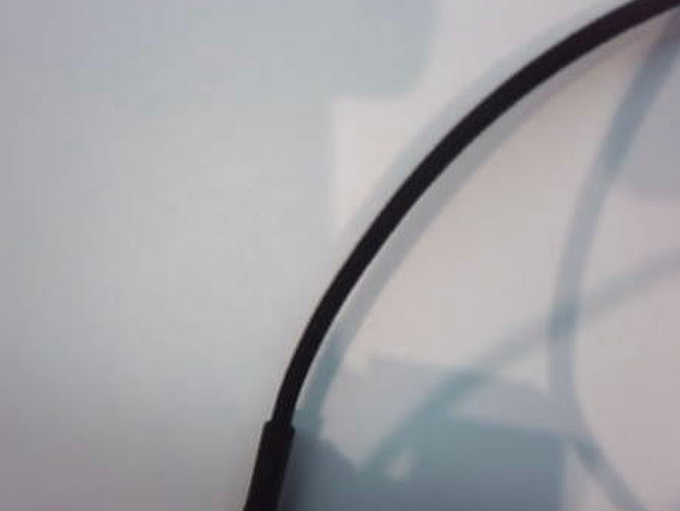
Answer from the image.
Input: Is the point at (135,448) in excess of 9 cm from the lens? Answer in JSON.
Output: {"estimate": true}
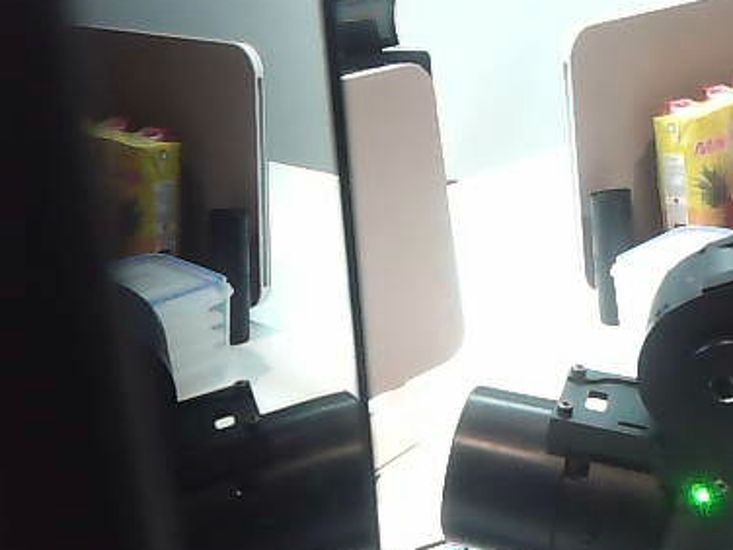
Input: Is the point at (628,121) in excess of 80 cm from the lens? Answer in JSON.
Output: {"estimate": true}
